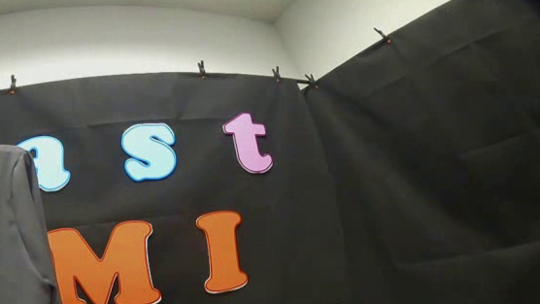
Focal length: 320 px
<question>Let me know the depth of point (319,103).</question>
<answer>1.74 m.</answer>
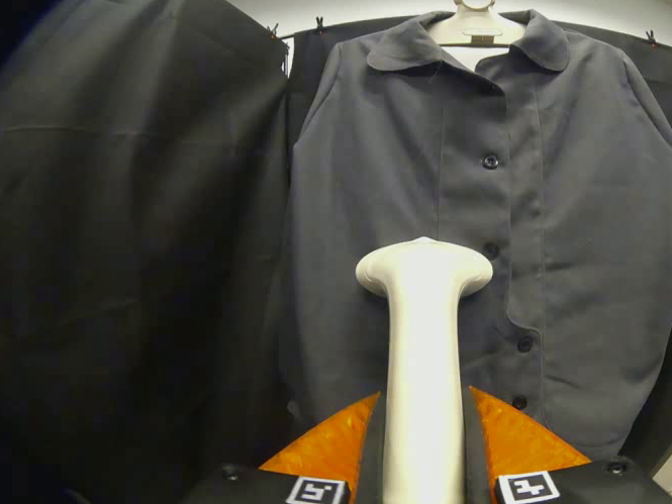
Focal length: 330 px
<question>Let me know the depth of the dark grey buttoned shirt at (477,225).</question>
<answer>0.29 m.</answer>
